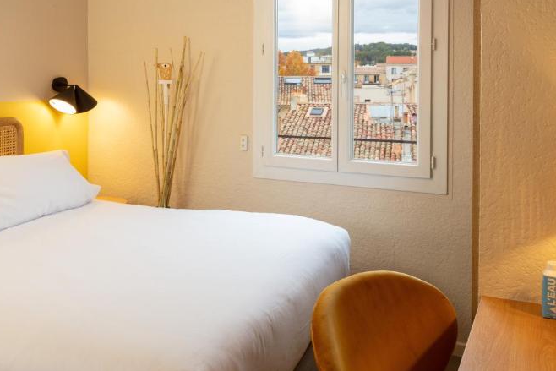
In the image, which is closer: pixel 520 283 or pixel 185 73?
pixel 520 283

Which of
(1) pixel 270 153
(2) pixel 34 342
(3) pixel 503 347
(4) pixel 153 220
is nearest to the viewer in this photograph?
(3) pixel 503 347

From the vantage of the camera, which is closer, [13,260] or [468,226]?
[13,260]

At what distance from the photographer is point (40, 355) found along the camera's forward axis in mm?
1628

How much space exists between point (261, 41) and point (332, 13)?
474mm

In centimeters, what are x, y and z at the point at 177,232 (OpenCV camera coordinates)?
(-47, 22, 279)

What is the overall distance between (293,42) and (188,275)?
1.81 meters

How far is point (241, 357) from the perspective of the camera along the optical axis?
1.75m

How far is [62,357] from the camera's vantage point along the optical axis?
1.61 metres

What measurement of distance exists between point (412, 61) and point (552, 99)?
1608mm

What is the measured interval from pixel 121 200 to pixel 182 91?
847 millimetres

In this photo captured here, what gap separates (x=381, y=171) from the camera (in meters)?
3.33

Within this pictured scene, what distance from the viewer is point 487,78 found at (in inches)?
66.7

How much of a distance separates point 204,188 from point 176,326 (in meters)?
2.15

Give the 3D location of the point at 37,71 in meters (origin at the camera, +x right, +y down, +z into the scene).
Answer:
(-1.55, -0.73, 3.71)

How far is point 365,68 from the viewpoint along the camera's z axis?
10.9 ft

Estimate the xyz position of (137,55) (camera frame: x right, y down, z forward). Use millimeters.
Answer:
(-967, -894, 3982)

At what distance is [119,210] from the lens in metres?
3.28

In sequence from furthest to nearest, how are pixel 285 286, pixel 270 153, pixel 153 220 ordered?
1. pixel 270 153
2. pixel 153 220
3. pixel 285 286

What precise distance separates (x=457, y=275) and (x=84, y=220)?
197cm

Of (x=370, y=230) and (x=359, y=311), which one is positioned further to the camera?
(x=370, y=230)

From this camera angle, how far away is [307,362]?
8.01ft

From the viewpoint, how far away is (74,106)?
146 inches
